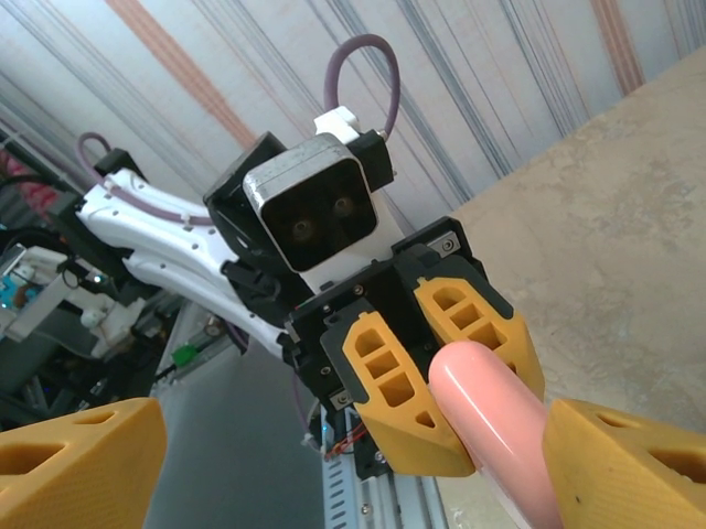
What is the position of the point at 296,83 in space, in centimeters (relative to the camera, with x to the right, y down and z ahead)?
(-7.9, -26.1, 63.2)

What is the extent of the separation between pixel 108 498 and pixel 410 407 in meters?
0.091

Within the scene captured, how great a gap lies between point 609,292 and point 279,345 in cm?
32.7

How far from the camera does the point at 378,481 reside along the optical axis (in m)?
0.439

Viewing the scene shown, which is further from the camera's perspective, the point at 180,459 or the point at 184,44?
the point at 180,459

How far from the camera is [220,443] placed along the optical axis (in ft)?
2.169

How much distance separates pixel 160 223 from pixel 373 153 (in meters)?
0.284

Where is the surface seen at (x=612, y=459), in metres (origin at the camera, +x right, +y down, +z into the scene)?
(0.043, 0.032, 0.071)

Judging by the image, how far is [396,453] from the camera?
145 millimetres

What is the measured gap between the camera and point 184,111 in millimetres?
644

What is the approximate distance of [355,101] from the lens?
2.140ft

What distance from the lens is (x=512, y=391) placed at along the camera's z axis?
11.4 cm

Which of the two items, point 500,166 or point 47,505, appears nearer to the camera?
point 47,505

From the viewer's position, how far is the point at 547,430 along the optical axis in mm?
93

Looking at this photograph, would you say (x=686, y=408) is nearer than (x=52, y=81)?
Yes

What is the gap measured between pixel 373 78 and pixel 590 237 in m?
0.371

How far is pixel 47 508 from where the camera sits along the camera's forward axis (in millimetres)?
62

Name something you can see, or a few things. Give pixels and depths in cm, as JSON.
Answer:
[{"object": "charging case", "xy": [491, 423], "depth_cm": 11.1}]
